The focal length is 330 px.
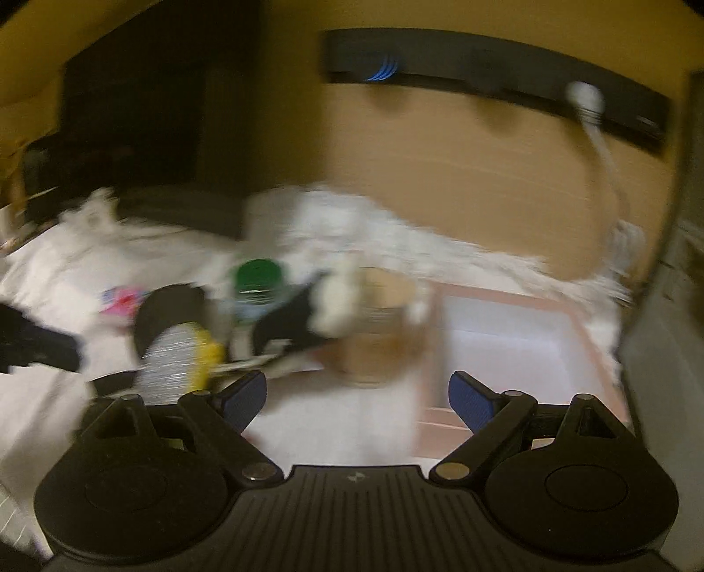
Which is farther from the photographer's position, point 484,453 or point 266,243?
point 266,243

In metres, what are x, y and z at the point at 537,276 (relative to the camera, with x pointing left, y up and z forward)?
(-0.236, 0.037, 0.392)

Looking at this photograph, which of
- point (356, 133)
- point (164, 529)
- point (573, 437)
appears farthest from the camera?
point (356, 133)

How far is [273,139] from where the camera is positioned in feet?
1.517

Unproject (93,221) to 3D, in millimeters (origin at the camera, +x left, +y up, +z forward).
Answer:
(571, 180, 524)

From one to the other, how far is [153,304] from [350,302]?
0.863 ft

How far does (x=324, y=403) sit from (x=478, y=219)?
0.306 metres

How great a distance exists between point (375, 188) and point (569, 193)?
270mm

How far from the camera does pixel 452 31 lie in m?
0.292

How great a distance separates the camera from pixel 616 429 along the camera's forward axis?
62mm

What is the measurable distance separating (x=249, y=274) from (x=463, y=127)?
0.321m

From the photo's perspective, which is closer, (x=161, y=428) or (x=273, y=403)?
(x=161, y=428)

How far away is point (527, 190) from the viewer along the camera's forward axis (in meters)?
0.372

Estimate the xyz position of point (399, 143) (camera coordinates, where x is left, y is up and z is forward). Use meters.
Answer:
(-0.055, 0.219, 0.408)

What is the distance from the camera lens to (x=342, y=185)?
45.9cm

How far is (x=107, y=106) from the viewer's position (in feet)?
1.237

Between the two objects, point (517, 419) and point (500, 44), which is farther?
point (500, 44)

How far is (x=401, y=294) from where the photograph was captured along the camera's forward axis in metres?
0.295

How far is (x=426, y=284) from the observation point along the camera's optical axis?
0.409 metres

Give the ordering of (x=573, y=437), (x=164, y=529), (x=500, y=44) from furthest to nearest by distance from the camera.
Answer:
(x=500, y=44) > (x=573, y=437) > (x=164, y=529)

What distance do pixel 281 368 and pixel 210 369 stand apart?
6.1cm

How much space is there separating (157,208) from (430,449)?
0.522m

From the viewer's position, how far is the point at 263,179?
0.492 m
